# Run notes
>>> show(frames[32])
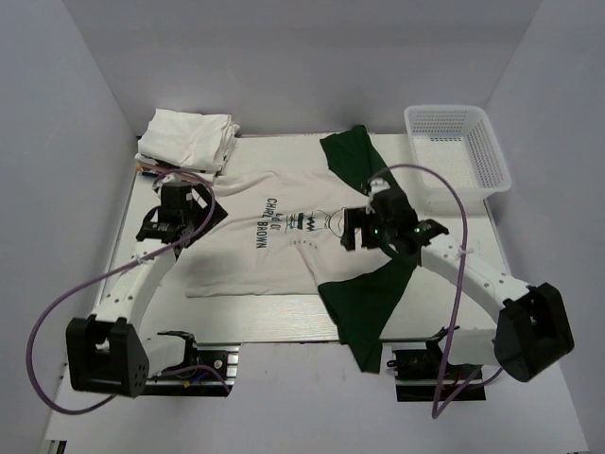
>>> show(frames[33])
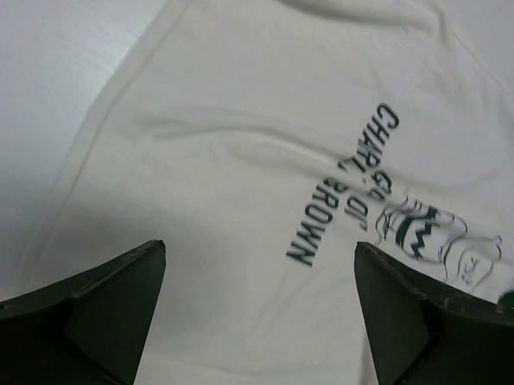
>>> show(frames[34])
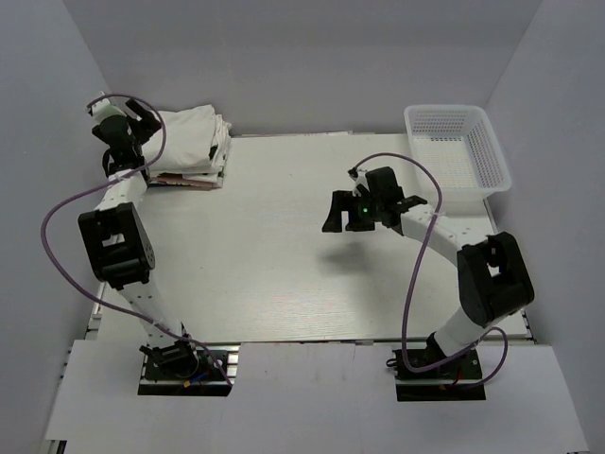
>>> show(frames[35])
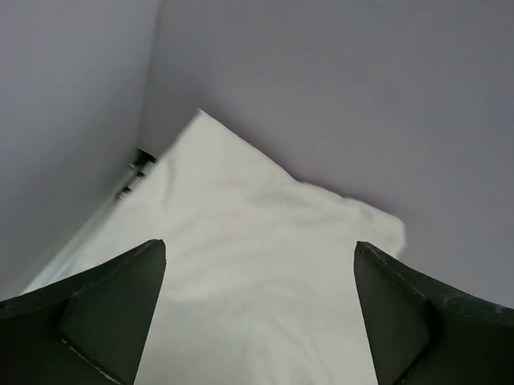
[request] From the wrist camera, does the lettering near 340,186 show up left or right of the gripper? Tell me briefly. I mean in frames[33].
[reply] The lettering near 340,186? right.
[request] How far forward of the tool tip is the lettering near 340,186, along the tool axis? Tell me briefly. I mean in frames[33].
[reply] About 14cm along the axis.
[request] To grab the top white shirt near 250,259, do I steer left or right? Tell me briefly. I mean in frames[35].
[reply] Should be left.
